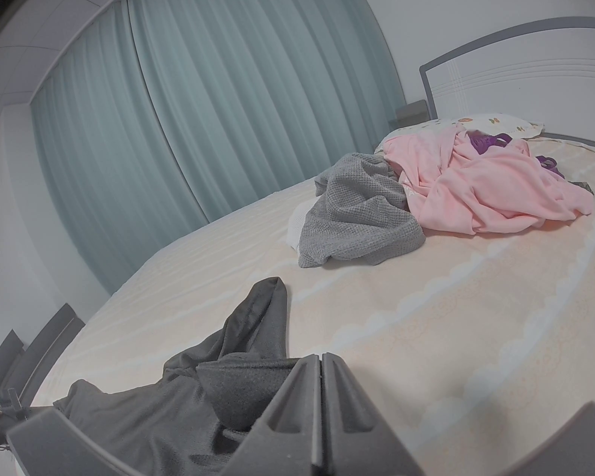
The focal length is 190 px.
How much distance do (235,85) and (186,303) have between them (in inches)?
55.28

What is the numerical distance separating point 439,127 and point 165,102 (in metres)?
1.63

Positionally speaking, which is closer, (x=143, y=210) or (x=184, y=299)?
(x=184, y=299)

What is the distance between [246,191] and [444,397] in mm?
1439

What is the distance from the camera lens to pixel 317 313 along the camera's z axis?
0.16 meters

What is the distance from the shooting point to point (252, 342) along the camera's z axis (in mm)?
148

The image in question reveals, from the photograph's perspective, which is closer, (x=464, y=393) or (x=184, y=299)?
(x=464, y=393)

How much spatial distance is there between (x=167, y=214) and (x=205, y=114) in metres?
0.79

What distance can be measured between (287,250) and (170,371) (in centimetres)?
21.7

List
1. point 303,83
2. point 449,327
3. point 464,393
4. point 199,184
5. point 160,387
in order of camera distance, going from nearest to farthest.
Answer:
point 464,393
point 449,327
point 160,387
point 303,83
point 199,184

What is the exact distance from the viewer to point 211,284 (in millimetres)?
309

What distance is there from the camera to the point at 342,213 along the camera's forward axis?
0.21 m

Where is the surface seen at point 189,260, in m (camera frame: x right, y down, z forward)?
(-0.314, 0.060, 0.526)

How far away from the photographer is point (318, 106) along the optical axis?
1.18 m

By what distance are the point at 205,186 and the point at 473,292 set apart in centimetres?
152.3

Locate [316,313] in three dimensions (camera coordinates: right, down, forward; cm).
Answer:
(1.6, 6.5, 16.1)

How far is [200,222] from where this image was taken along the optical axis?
143.0 centimetres

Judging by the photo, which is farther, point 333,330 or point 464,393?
point 333,330

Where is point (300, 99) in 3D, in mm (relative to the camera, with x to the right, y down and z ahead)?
(4, -923, 1158)

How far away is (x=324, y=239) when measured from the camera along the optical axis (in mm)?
220

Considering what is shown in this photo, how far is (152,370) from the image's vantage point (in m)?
0.17

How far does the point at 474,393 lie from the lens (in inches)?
2.20

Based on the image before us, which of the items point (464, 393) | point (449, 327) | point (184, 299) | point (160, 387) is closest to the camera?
point (464, 393)
